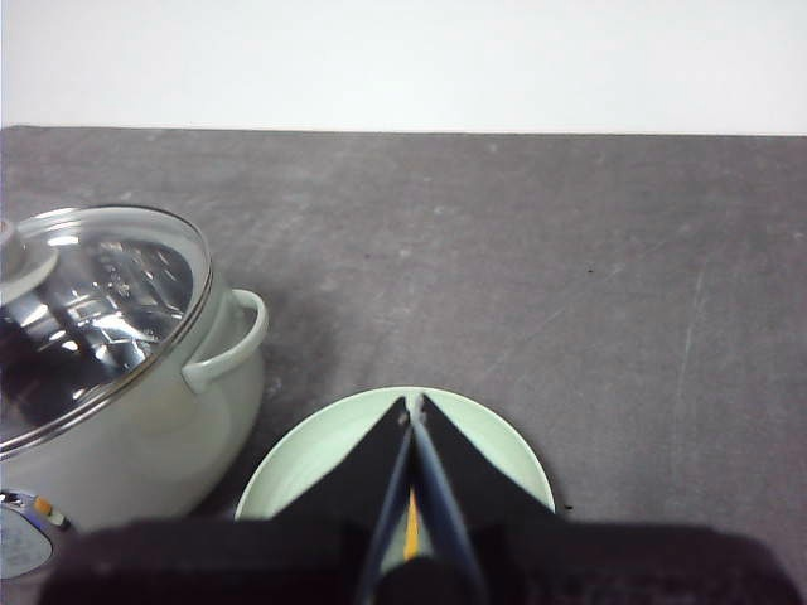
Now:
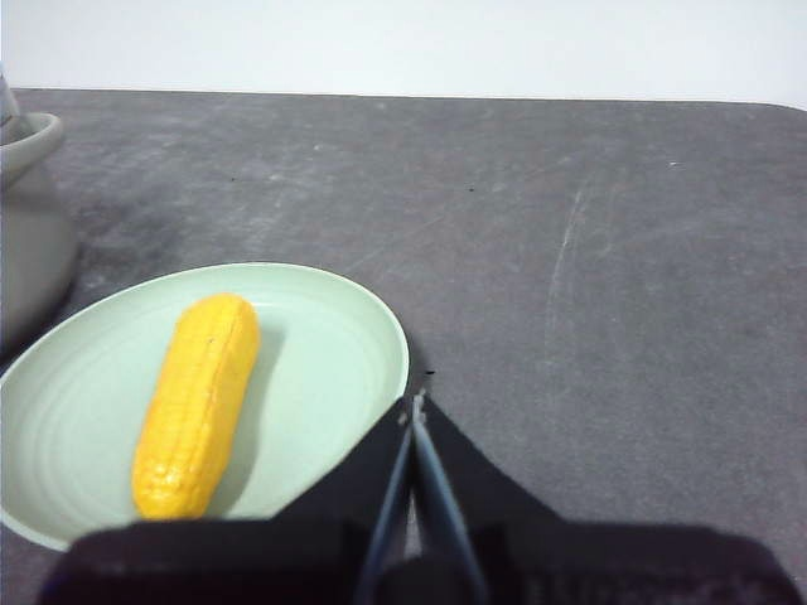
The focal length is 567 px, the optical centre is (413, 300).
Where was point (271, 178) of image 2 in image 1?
[401, 254]
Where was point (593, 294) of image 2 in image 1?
[716, 418]
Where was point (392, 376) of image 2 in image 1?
hidden
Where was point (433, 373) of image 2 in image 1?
[571, 509]
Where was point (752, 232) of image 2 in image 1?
out of view
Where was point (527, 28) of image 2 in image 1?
[645, 66]
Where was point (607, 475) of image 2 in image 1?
out of view
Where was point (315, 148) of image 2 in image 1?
[436, 211]
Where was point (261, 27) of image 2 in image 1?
[376, 72]
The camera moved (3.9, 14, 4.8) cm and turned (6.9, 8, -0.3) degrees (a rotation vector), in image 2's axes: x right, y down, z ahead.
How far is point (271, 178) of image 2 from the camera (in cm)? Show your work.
Match in image 1: (401, 254)
Lens distortion: small
With the camera's turn undone = (401, 254) rotated by (-6.9, -8, 0.3) degrees = (321, 322)
Parallax in y = 322 - 178 = 144 px
Pixels from centre = 322 - 300 = 22 px
Depth = (focal length × move down - pixels from centre × move ahead) / parallax = (567 × 14 - 22 × 4.8) / 144 = (7938 - 105.6) / 144 = 7832.4 / 144 = 54.4 cm
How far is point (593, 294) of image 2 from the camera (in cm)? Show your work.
Match in image 1: (716, 418)
Lens distortion: small
With the camera's turn undone = (716, 418) rotated by (-6.9, -8, 0.3) degrees = (628, 483)
Parallax in y = 483 - 294 = 189 px
Pixels from centre = 483 - 300 = 183 px
Depth = (focal length × move down - pixels from centre × move ahead) / parallax = (567 × 14 - 183 × 4.8) / 189 = (7938 - 878.4) / 189 = 7059.6 / 189 = 37.4 cm
